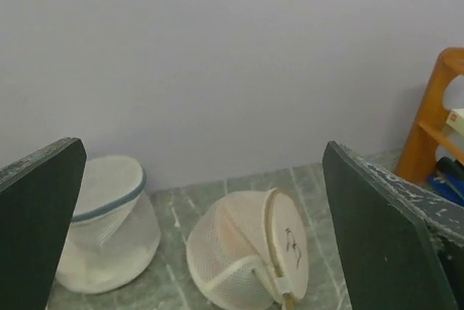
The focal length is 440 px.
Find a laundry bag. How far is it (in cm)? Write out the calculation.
Pixel: (112, 234)
Edge pixels: (98, 292), (134, 160)
Size in pixels = sqrt((134 - 98)**2 + (292 - 160)**2) = 137 px
Physical size ~ 19.2 cm
Distance from the camera = focal length * physical size / size in pixels = 440 * 19.2 / 137 = 61.7 cm
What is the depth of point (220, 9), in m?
0.706
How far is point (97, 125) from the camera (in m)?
0.725
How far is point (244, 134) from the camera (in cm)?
84.8
